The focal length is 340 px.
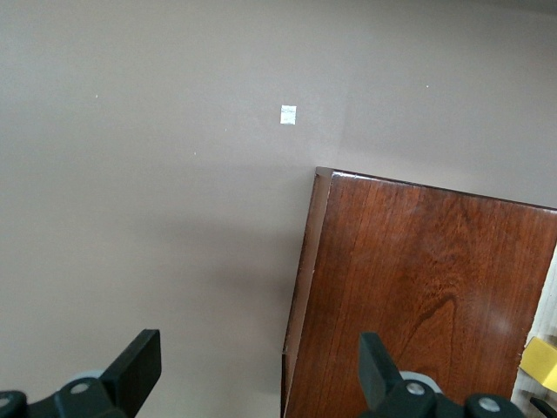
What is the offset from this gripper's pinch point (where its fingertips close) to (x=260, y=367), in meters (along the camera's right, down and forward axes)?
(-0.027, 0.221, 0.449)

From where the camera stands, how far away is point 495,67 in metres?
0.540

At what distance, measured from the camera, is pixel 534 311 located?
0.375 m

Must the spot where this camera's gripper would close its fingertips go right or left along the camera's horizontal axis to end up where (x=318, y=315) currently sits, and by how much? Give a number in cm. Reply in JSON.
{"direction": "right", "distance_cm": 5.2}

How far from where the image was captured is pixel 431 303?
1.230 ft

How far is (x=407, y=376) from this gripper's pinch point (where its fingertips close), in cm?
18.1

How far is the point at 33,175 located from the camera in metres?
0.567

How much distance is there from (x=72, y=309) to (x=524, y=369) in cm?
73.4

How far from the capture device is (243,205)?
57.2cm

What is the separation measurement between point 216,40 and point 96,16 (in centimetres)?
19.3

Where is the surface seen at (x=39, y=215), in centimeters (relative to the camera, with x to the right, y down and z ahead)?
(-41.7, 0.5, 57.7)

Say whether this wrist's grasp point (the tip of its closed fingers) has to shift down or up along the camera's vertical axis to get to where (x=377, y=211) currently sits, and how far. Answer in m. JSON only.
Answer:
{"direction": "up", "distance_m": 0.064}

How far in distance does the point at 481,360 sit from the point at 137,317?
1.759ft

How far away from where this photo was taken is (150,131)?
1.823 ft

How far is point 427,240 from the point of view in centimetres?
36.4

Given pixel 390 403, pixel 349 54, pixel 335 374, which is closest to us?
pixel 390 403

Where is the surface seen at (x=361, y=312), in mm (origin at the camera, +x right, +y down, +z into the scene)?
(90, 111, 376)

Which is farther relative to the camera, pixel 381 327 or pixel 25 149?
pixel 25 149

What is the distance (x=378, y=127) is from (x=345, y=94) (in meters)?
0.077

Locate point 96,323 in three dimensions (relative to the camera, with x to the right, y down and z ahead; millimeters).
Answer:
(-334, 200, 605)

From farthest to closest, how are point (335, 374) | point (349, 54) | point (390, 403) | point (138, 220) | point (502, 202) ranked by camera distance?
point (138, 220) → point (349, 54) → point (335, 374) → point (502, 202) → point (390, 403)

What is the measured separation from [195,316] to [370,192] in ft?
1.328

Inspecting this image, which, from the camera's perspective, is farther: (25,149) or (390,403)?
(25,149)

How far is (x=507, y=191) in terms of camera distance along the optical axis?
56.8 centimetres

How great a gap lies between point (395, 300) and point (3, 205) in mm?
646

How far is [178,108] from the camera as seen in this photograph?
0.550m
